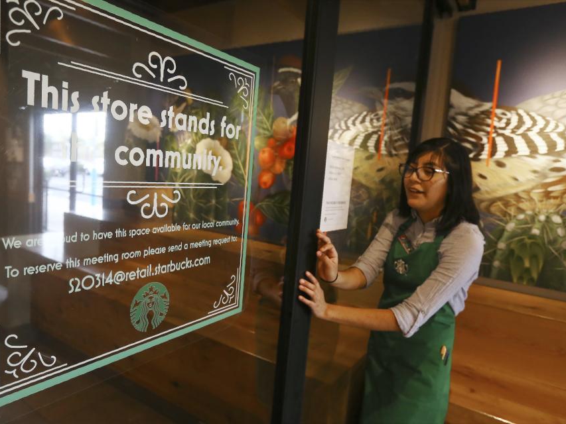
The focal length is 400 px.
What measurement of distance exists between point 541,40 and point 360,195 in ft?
4.29

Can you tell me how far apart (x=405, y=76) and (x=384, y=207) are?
0.68m

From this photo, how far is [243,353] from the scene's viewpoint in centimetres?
109

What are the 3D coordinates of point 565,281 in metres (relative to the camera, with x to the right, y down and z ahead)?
(1.40, 0.34, 2.00)

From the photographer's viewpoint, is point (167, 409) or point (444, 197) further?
point (444, 197)

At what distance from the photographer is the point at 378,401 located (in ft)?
4.90

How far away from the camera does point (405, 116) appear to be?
2067 millimetres

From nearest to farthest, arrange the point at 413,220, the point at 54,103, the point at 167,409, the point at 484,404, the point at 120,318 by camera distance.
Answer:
1. the point at 54,103
2. the point at 120,318
3. the point at 167,409
4. the point at 413,220
5. the point at 484,404

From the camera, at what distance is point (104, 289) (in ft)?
2.19

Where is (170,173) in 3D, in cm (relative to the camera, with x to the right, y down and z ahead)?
(-22, -7, 76)

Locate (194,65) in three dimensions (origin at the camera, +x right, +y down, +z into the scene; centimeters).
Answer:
(-18, -29, 78)

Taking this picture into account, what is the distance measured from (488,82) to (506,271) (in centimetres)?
101

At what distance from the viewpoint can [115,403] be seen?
0.72m

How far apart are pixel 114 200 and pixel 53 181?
4.2 inches

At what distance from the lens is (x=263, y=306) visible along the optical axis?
1.12 meters

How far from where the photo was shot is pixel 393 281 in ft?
4.68

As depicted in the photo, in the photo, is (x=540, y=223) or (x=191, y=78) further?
(x=540, y=223)

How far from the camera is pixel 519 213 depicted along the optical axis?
2.08 metres

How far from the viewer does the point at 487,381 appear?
6.43 ft

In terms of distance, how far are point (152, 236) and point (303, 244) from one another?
1.72 ft

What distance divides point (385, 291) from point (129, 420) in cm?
100

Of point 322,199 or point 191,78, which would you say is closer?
point 191,78

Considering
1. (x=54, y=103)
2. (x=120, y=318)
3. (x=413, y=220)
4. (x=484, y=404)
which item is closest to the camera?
(x=54, y=103)
